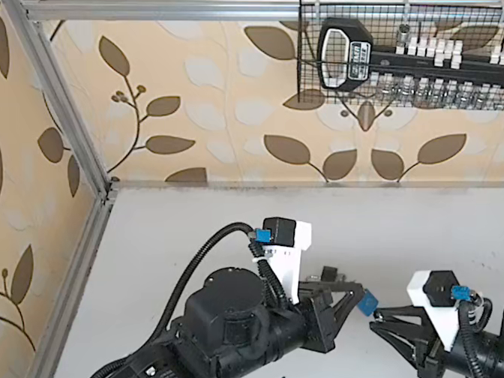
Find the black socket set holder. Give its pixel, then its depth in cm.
(349, 56), 85.8 cm
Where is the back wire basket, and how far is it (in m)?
(363, 44), 0.840 m
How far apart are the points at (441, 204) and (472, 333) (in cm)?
62.5
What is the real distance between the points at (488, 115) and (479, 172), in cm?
15.7
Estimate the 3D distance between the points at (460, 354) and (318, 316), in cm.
17.5
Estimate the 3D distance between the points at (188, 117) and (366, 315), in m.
0.668
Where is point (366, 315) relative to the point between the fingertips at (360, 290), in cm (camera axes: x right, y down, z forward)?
0.8, 3.1, 0.7
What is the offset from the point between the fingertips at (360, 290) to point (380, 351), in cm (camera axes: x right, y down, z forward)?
2.6, 7.7, 2.0
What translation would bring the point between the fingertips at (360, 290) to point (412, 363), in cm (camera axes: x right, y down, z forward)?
6.2, 8.7, 0.1
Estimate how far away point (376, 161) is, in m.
1.228
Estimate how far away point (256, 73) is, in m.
1.046
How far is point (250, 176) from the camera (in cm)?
126.0
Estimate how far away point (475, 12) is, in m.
0.923
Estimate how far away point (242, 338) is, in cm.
50.4
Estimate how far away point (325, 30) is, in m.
0.824
